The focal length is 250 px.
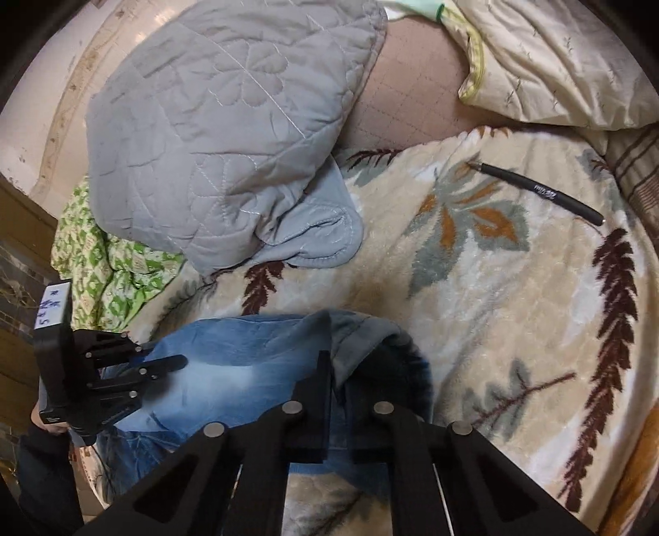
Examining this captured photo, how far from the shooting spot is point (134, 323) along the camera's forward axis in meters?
0.38

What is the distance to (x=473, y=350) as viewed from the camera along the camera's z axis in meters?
0.16

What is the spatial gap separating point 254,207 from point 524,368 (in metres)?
0.26

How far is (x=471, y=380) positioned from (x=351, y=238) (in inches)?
6.35

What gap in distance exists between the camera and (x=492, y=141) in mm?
210

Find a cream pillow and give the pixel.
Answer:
(555,62)

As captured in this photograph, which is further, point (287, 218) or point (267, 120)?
point (287, 218)

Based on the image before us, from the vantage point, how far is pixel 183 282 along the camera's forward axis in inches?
13.49

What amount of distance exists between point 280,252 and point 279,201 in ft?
0.17

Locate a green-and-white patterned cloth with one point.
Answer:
[107, 264]

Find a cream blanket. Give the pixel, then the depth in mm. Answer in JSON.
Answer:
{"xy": [514, 288], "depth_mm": 157}

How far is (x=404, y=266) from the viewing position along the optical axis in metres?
0.21

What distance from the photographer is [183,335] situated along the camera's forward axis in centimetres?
19.7

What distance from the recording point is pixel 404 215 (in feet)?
0.74

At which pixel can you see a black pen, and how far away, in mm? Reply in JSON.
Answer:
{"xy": [540, 191], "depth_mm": 168}

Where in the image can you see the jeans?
(246, 358)

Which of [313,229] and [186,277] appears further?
[186,277]

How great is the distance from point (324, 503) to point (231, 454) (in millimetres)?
138

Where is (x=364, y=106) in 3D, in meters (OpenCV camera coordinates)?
(0.035, -0.208, 0.232)

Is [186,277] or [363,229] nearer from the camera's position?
[363,229]

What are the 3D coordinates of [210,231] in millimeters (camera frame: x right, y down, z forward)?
(-119, -56, 219)

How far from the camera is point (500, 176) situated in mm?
194

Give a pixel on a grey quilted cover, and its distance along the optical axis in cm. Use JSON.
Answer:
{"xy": [231, 123], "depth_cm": 17.6}
